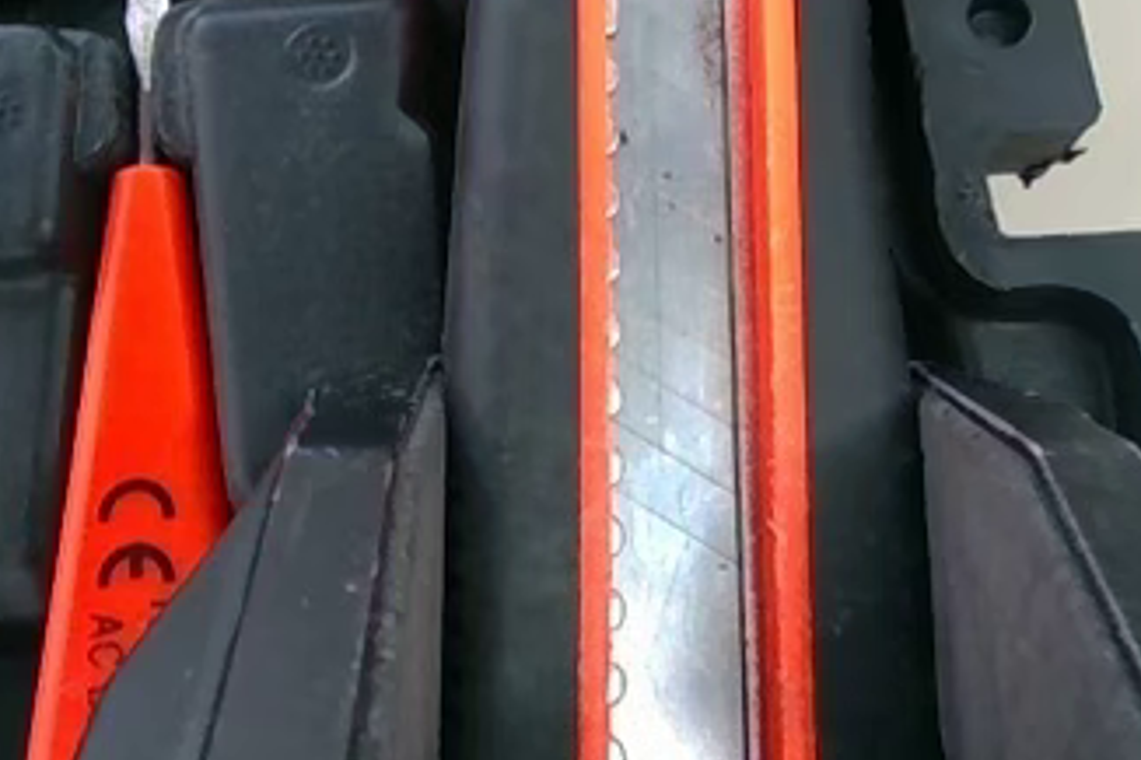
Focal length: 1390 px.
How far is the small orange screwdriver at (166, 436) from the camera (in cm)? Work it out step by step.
True span: about 1.1 cm
Endpoints: (78, 425), (217, 443)
Span in pixels = sqrt((217 - 78)^2 + (443 - 425)^2) = 140 px
Distance from the camera = focal length * true span / span in pixels = 1390 * 1.1 / 140 = 10.9 cm
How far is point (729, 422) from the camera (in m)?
0.092
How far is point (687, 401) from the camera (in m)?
0.092
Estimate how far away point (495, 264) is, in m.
0.091
